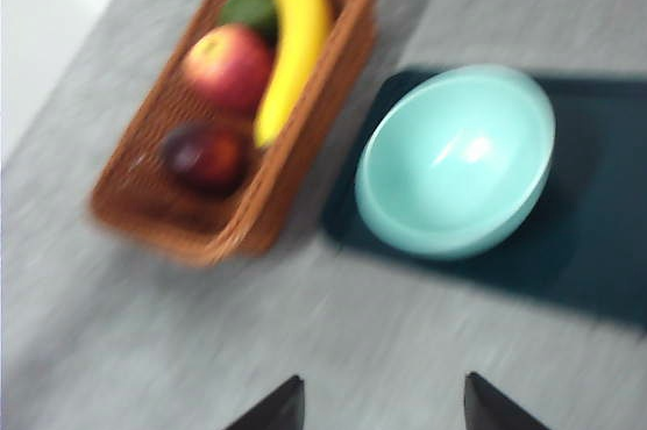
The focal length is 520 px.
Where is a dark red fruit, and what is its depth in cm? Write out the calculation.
Pixel: (203, 153)
Edges: (199, 190), (208, 125)
Apparent size = √((208 - 199)² + (190 - 125)²) = 66 px
Actual size ≈ 5.5 cm
Depth = focal length × actual size / apparent size = 520 × 5.5 / 66 = 43.3 cm
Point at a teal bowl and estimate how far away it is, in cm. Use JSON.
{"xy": [454, 167], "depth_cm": 37.6}
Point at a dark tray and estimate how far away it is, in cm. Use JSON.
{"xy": [621, 238], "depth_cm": 31.1}
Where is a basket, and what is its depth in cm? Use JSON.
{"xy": [135, 200], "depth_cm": 48.2}
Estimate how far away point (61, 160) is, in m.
0.634
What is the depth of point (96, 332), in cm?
48.5
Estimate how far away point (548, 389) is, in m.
0.300
